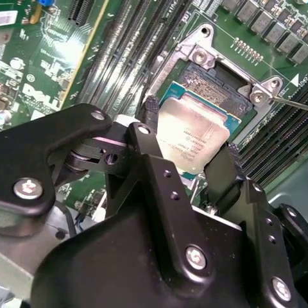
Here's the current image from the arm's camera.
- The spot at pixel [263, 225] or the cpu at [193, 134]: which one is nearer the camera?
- the spot at pixel [263, 225]
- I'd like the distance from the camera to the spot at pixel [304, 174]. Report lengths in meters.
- 0.186 m
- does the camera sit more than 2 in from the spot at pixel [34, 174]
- yes
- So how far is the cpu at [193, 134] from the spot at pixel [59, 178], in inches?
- 3.0 in
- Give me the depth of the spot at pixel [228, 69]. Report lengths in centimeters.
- 15.8 cm
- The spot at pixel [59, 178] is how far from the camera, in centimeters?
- 9.7 cm
